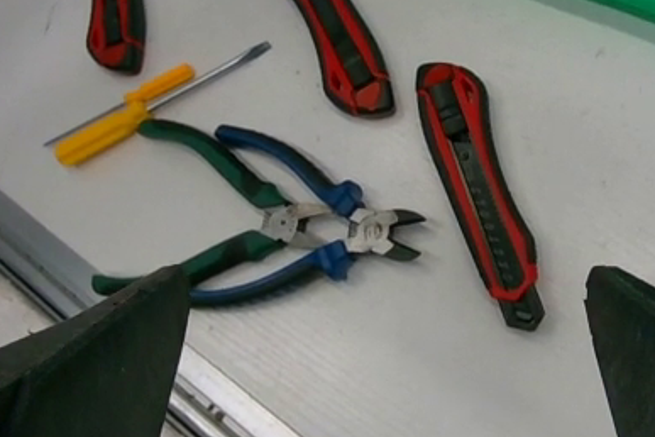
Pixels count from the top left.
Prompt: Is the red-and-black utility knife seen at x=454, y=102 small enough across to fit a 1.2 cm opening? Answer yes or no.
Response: No.

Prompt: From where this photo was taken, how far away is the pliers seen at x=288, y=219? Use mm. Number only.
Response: 377

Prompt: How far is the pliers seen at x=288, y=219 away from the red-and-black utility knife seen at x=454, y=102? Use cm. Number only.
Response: 11.3

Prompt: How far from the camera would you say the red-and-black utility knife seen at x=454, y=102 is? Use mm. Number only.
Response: 365

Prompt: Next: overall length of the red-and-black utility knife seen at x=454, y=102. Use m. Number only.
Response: 0.153

